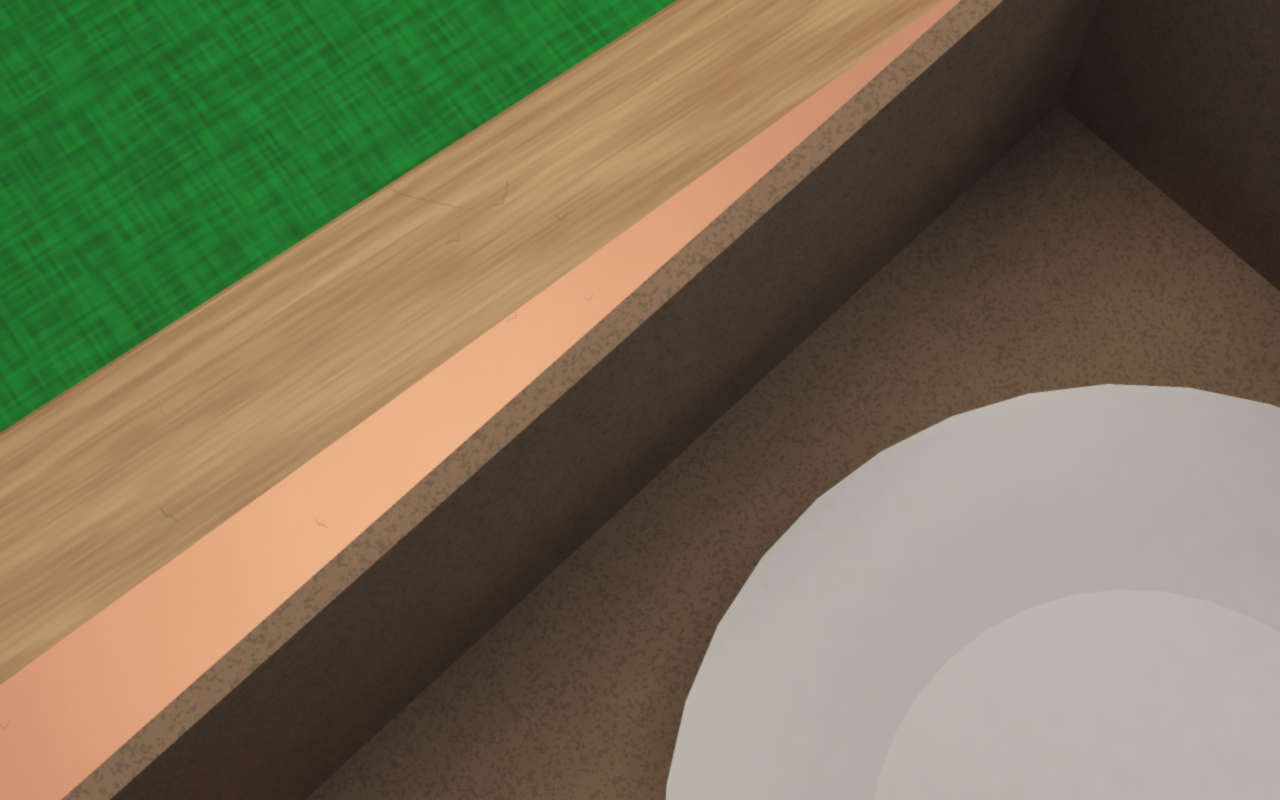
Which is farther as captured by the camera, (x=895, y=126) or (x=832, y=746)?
(x=832, y=746)

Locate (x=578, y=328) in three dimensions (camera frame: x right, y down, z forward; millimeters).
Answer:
(-18, -21, 555)

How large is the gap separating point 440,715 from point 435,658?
0.021m

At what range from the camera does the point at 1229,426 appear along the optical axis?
51.7 cm

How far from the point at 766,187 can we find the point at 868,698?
14.9 cm

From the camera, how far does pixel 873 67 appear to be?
0.581 m

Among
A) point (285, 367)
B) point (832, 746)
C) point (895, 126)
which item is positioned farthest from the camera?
point (285, 367)

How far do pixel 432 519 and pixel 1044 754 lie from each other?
187 mm

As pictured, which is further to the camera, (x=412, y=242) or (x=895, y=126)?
(x=412, y=242)

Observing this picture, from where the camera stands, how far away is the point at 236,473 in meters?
0.543

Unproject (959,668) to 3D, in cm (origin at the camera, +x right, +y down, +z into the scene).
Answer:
(8.6, 7.2, 51.1)

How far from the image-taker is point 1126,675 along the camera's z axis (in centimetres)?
50.9

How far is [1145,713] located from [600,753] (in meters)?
0.145

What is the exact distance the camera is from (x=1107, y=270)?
553 mm

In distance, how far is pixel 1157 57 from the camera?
0.515 m

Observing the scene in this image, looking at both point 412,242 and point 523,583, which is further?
point 412,242

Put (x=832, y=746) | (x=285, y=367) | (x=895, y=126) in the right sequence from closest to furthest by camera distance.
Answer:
(x=895, y=126) < (x=832, y=746) < (x=285, y=367)

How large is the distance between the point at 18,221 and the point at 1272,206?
0.976 meters

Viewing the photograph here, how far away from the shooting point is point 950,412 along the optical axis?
54.0 cm

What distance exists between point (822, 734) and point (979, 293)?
139mm

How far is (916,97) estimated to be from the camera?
1.495 ft

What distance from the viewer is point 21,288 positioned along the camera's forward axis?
1.277 meters

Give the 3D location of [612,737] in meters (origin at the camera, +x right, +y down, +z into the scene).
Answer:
(-0.007, 0.090, 0.511)
